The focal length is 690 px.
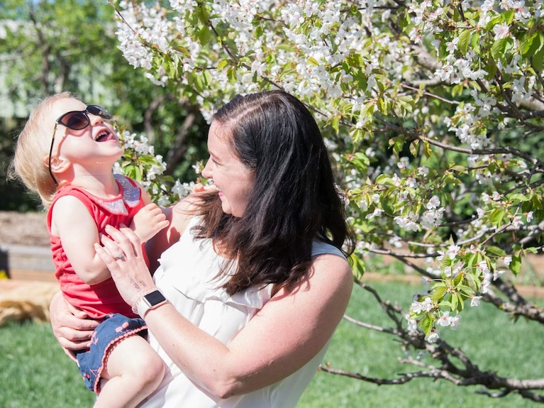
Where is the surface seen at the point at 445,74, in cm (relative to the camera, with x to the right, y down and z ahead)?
(55, -42, 221)

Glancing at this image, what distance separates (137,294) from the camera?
71.8 inches

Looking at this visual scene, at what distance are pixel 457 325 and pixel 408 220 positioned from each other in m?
0.53

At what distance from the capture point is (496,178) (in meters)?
2.64

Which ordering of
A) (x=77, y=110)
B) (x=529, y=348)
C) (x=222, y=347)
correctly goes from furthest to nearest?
(x=529, y=348) → (x=77, y=110) → (x=222, y=347)

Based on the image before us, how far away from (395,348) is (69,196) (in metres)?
4.50

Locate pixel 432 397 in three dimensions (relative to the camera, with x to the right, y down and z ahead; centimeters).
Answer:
(115, 139, 496)

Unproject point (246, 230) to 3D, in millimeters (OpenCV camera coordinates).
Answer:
(-68, 70, 1845)

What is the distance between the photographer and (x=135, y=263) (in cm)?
190

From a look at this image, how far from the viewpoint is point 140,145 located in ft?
8.88

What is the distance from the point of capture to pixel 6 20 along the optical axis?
10.8 m

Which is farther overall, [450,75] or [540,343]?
[540,343]

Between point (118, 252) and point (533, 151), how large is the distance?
8.45 m

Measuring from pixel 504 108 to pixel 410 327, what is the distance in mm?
859

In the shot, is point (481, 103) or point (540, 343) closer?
point (481, 103)

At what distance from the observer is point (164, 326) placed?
175 centimetres

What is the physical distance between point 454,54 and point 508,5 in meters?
0.22

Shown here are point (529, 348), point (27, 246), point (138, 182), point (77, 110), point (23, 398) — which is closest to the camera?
point (77, 110)

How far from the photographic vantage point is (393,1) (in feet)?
8.82

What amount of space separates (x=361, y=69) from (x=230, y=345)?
40.0 inches

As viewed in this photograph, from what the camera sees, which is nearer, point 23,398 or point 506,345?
point 23,398

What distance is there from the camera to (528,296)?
24.8ft

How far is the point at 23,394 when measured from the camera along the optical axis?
15.3ft
